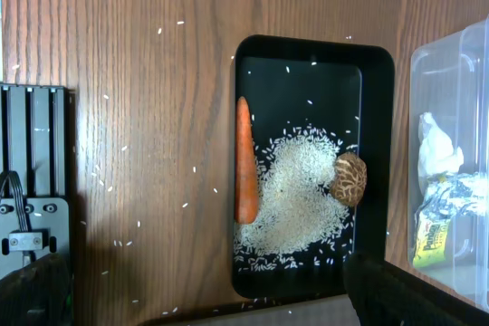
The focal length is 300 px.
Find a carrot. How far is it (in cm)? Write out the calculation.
Pixel: (245, 170)
Edges: (246, 223), (248, 107)
Size in the image = √((248 − 246)² + (223 − 107)²) = 116 px
Actual size ≈ 12.4 cm
Distance = focal length × actual size ÷ size in the image = 300 × 12.4 ÷ 116 = 32.1 cm
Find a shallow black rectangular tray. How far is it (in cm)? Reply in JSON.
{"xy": [346, 82], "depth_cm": 35.1}
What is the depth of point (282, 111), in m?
0.336
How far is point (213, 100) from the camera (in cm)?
32.2
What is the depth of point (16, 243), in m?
0.263
